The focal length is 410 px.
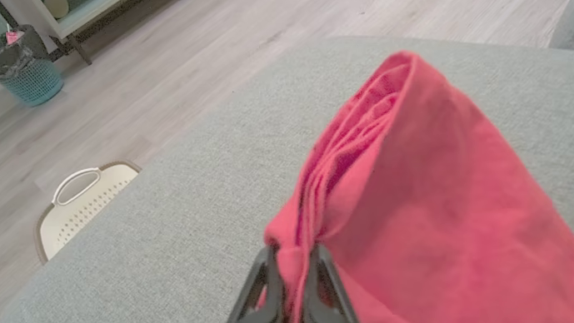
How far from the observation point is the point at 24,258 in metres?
1.029

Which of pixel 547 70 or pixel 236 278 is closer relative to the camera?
pixel 236 278

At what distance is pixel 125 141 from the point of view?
50.34 inches

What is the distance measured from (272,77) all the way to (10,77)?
1670 mm

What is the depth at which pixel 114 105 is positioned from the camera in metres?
1.502

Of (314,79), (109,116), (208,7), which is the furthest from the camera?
(208,7)

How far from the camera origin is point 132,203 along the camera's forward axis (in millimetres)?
387

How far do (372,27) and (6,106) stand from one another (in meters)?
1.752

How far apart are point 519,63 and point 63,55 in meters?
2.231

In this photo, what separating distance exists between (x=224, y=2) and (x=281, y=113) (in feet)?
5.272

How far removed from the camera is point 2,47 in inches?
68.54

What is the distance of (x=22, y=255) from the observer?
104.3 cm

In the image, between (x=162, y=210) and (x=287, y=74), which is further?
(x=287, y=74)

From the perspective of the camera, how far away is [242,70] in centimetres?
133.3

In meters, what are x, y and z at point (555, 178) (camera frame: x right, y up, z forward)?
(0.146, -0.009, 0.222)

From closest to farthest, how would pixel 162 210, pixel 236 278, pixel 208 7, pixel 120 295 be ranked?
1. pixel 236 278
2. pixel 120 295
3. pixel 162 210
4. pixel 208 7

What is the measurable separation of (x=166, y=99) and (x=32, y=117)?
2.466ft

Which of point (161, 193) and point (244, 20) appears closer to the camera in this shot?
point (161, 193)

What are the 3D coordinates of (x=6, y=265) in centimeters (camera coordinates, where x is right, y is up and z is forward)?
(-73.9, -27.2, 103.8)

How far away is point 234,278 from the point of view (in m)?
0.257

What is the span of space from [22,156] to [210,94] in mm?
767

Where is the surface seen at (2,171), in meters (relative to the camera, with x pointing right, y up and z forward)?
(-1.014, -0.036, 1.456)

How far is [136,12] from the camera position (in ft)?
7.350
